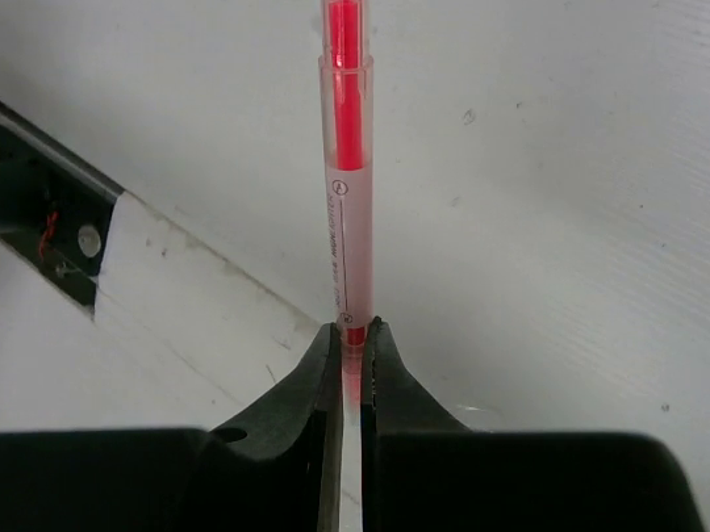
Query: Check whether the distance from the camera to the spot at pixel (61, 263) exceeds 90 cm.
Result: No
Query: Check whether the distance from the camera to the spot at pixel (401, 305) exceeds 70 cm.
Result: No
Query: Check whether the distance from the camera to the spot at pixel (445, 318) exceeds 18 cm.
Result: Yes
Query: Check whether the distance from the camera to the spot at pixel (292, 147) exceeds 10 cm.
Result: Yes
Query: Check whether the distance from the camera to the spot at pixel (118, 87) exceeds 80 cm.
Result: No
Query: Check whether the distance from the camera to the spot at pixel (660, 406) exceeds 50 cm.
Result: No
